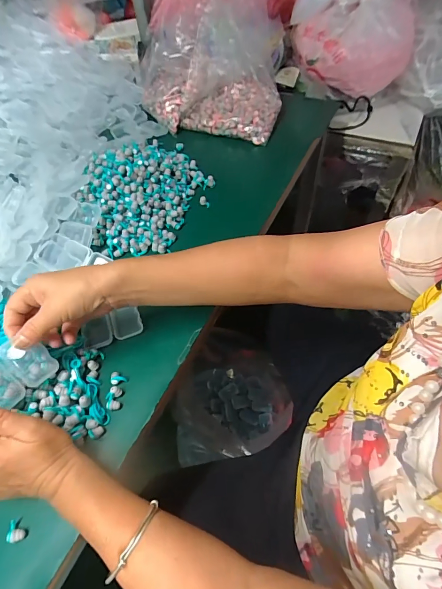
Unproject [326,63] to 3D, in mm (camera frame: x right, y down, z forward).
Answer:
(235, -508, 767)

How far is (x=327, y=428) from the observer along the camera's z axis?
39.1 cm

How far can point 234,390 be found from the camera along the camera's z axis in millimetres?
915

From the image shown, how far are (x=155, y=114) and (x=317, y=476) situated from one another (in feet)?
2.360

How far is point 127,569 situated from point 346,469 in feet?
0.696

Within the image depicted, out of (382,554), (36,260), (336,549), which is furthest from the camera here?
(36,260)

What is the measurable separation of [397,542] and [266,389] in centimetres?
68.0

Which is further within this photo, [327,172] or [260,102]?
[327,172]

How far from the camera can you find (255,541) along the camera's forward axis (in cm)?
42.7

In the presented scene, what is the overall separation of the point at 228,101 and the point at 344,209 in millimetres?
805

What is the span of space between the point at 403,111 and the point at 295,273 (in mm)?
737

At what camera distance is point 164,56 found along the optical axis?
65.5 cm

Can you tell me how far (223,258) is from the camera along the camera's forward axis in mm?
350

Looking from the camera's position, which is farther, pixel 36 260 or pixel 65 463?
pixel 36 260

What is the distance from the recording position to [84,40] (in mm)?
835

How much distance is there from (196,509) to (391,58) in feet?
3.223

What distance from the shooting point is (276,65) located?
0.802 metres

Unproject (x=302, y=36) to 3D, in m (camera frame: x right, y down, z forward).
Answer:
(0.186, -0.582, 0.790)

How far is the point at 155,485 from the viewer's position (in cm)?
51.8

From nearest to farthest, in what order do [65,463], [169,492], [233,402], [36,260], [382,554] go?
[382,554]
[65,463]
[36,260]
[169,492]
[233,402]

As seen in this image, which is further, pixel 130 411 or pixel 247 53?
pixel 247 53

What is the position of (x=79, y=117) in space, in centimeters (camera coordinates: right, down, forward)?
(-30.0, -37.0, 72.5)

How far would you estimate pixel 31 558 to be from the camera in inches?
11.39
